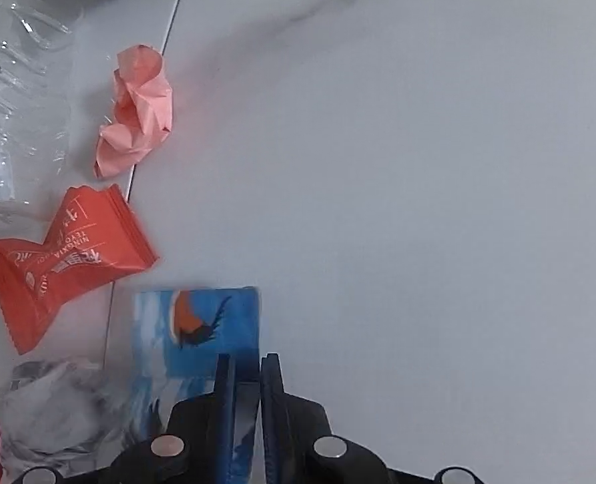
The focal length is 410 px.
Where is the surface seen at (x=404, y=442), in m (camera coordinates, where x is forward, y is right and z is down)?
(0.127, 0.039, 0.068)

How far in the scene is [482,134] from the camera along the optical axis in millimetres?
130

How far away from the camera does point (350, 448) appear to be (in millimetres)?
75

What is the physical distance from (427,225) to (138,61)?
11.6cm

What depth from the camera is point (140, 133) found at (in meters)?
0.140

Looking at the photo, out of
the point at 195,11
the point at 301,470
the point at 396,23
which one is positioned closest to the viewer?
the point at 301,470

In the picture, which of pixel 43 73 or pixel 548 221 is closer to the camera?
pixel 548 221

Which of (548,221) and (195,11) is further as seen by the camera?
(195,11)

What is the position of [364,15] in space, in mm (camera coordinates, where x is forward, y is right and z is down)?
(143, 28, -88)

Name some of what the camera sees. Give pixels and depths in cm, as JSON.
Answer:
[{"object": "white table", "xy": [415, 158], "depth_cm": 13.5}, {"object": "pink crumpled paper", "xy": [137, 111], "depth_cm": 13.8}, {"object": "blue snack wrapper", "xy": [197, 328], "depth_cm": 12.2}]

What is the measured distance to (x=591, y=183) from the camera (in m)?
0.119

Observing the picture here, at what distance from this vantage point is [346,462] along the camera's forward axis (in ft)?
0.232

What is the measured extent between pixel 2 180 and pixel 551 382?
0.216 metres

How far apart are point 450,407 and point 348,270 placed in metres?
0.059

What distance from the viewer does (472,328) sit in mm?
126

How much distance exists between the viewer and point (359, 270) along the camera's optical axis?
13.6cm

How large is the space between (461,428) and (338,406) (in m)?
0.045

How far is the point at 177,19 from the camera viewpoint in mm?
163
